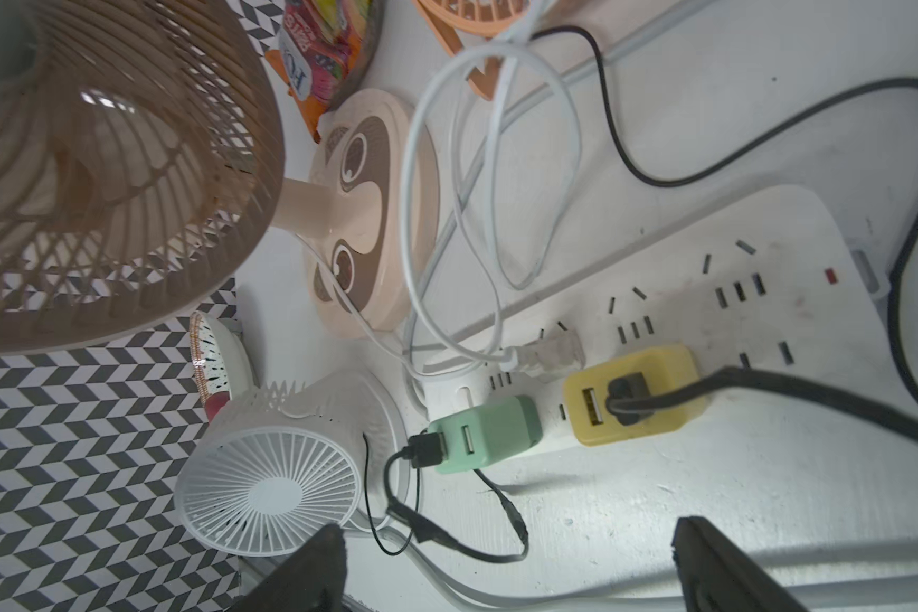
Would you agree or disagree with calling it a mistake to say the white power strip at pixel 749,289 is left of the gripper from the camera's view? Agree
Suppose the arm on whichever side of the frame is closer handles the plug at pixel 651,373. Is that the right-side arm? Yes
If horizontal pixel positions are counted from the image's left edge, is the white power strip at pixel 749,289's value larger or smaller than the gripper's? Larger
